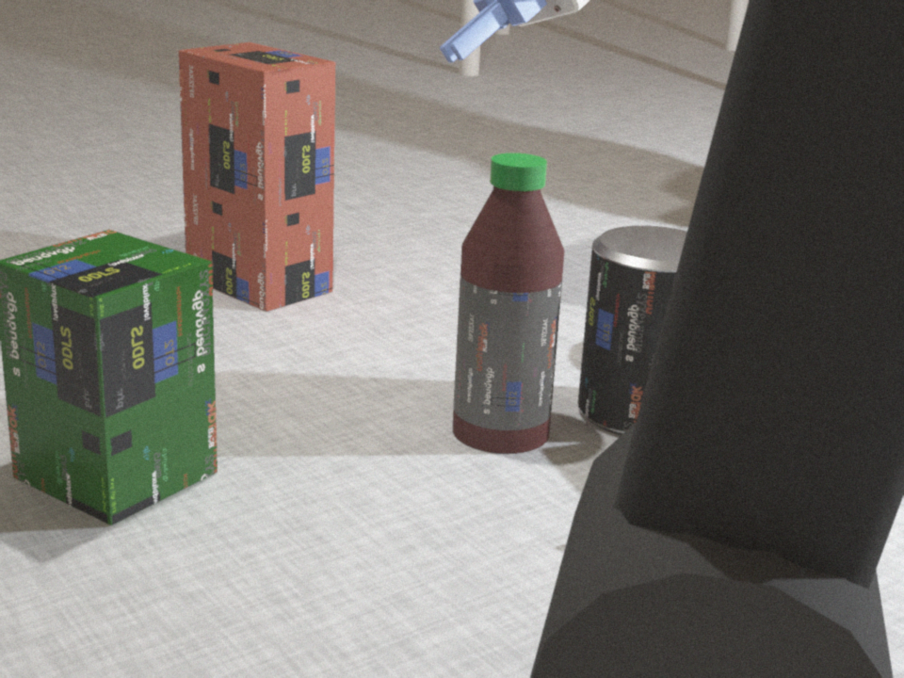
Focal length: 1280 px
Query: From where this photo was taken, how far away is the surface at (585,549)? In millimeters, please.
Result: About 382 millimetres.
Query: what depth is the box at (259,169) at
In millimeters, please.
Result: Around 874 millimetres.
Query: how far away is the bottle at (508,314) from the camera in this shot
In millimeters, please.
Result: The bottle at (508,314) sits about 692 millimetres away.
Query: Farther one, the surface at (671,6) or the surface at (36,274)?
Result: That's the surface at (671,6).
